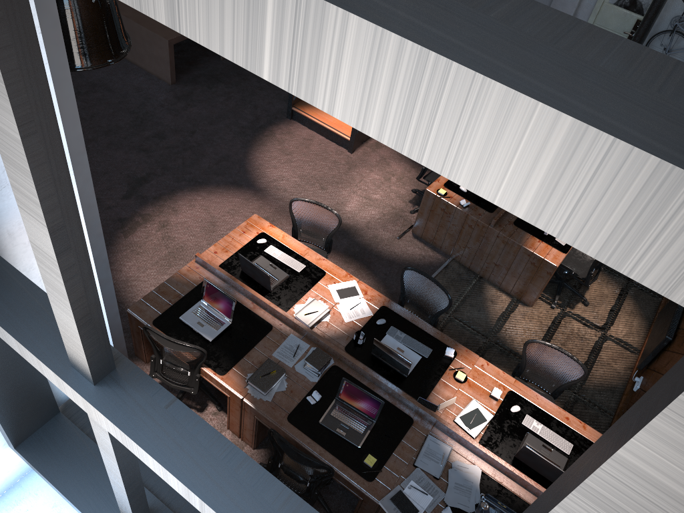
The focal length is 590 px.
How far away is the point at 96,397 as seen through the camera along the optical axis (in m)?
1.02

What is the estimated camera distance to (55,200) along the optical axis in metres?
0.74

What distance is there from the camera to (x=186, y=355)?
5057mm

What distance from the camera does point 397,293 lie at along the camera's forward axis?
685 cm

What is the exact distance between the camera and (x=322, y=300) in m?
5.67

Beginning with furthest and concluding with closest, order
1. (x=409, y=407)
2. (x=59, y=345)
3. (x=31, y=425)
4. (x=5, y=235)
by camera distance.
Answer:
(x=409, y=407)
(x=31, y=425)
(x=5, y=235)
(x=59, y=345)

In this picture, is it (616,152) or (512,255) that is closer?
(616,152)

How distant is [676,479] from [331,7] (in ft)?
1.13

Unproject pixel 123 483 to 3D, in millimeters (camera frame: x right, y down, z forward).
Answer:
(-499, 519, 1352)

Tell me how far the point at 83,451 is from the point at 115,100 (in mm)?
7773

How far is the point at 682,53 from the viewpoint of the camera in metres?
10.1

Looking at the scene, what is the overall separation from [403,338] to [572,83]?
5295 millimetres

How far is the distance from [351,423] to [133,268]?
317 cm

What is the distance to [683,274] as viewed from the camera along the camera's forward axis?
0.26 metres

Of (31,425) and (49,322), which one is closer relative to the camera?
(49,322)

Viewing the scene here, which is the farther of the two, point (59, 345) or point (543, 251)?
point (543, 251)

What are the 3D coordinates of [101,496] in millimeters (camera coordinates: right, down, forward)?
(-677, 675, 1665)

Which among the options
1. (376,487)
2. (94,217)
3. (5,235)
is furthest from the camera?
(376,487)

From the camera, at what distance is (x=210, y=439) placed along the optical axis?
1.00 metres

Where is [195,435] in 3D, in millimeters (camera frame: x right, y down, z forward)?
(-248, 303, 1003)

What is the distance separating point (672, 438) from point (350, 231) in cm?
709

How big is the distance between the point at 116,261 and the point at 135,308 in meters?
1.46

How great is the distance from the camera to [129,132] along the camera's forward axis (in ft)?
26.6
